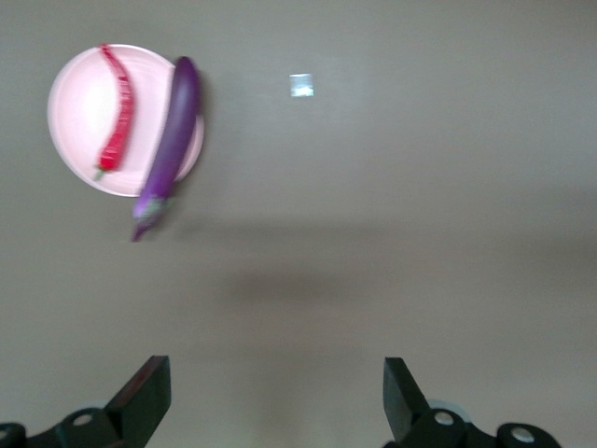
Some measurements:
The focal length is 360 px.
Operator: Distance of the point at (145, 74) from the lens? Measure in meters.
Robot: 0.496 meters, roughly.
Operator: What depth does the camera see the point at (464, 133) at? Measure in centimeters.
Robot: 52.9 centimeters or so.
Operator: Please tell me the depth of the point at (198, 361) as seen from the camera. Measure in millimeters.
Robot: 594 millimeters, roughly.
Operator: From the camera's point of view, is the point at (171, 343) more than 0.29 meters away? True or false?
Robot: true
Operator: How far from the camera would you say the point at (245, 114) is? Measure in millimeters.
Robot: I'd estimate 515 millimeters.
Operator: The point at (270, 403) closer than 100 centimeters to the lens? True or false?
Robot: true
